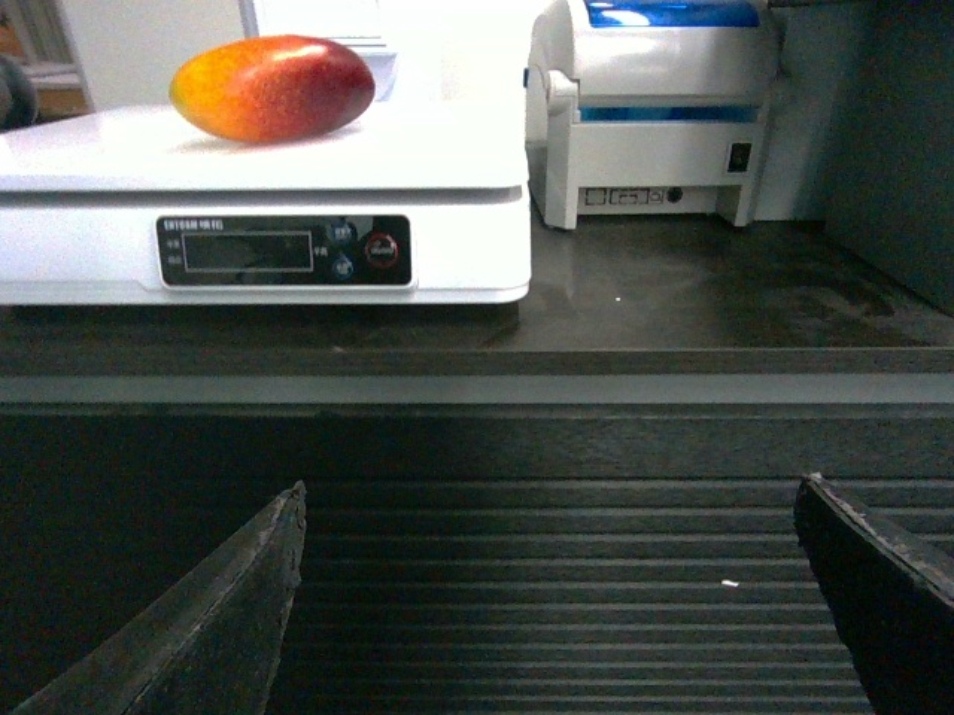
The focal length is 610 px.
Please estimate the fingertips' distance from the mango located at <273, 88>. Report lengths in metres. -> 0.325 m
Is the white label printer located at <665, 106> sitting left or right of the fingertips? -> Right
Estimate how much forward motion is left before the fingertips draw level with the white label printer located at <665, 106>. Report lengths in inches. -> 16.2 in
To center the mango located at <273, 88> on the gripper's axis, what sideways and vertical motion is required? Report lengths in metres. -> Left by 0.135 m, up by 0.038 m
